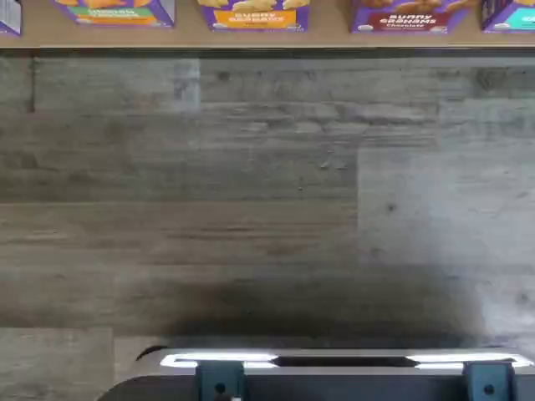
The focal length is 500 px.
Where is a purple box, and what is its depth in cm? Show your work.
Location: (223, 14)
Opposite edges: (204, 15), (308, 15)
Span in pixels = 308 - 204 = 104 px
Real span ≈ 13.6 cm
Distance from the camera = focal length · real span / span in pixels = 500 · 13.6 / 104 = 65.4 cm
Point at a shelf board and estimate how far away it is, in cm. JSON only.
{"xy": [48, 29], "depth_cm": 73.2}
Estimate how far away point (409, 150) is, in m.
0.790
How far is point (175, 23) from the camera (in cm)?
72.5
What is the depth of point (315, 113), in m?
0.793
